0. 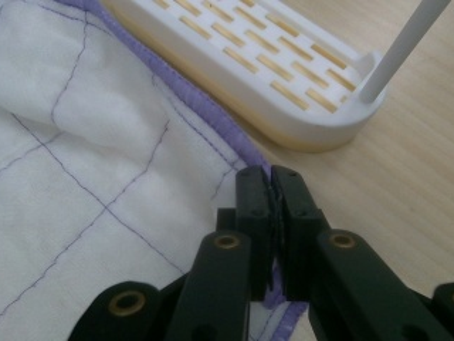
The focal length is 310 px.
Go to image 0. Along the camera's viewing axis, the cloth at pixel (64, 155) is 13.1 cm out.
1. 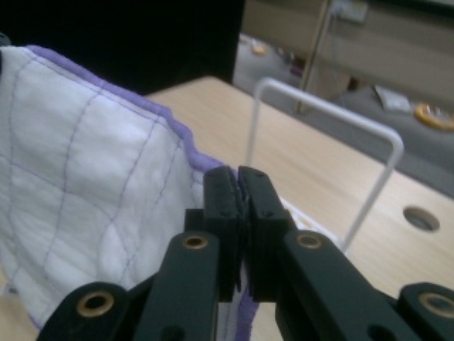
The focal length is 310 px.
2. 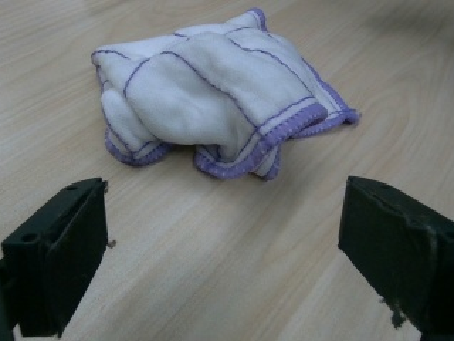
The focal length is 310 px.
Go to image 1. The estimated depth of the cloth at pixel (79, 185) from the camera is 18.4 cm.
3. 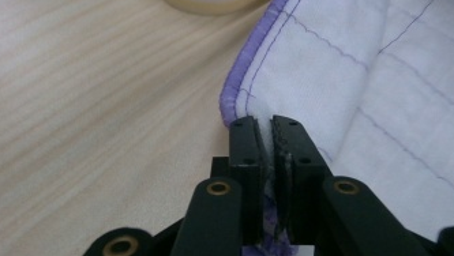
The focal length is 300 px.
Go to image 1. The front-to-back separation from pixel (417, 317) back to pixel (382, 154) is 166.7 cm.
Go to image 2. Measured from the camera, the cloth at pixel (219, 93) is 14.0 cm away.
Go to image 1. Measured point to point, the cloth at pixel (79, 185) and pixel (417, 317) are 17.9 cm apart.
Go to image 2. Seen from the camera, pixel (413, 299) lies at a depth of 7.0 cm.
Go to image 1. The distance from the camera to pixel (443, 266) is 41.4 cm.
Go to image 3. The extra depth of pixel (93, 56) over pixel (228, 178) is 7.8 cm.
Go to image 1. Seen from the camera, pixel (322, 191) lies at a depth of 49.8 cm.
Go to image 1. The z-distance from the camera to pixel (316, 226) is 42.0 cm.
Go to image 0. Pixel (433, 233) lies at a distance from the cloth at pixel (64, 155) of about 16.8 cm.
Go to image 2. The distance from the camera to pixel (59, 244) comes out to 6.3 cm.
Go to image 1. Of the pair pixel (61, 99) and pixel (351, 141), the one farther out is pixel (351, 141).
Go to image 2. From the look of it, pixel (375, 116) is 22.1 cm from the camera.
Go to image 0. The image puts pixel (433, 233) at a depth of 13.9 cm.
